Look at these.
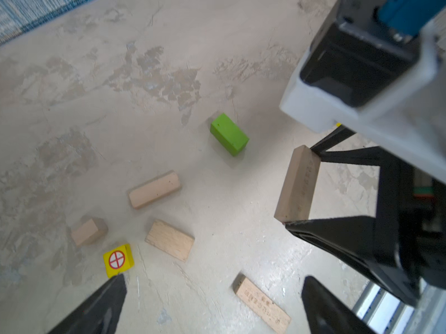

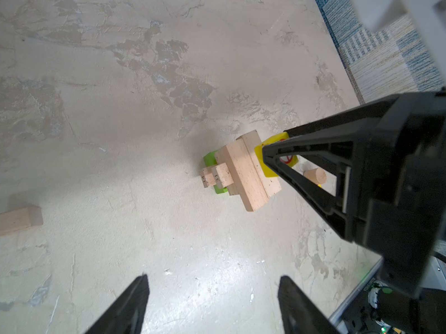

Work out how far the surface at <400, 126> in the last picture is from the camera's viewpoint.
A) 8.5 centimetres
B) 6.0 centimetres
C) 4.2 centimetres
A

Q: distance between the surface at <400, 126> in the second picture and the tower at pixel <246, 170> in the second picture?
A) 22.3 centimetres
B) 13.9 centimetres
B

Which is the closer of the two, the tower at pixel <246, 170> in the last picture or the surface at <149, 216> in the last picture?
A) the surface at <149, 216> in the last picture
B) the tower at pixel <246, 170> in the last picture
B

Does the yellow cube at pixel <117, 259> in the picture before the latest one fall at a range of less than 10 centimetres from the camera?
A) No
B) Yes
A

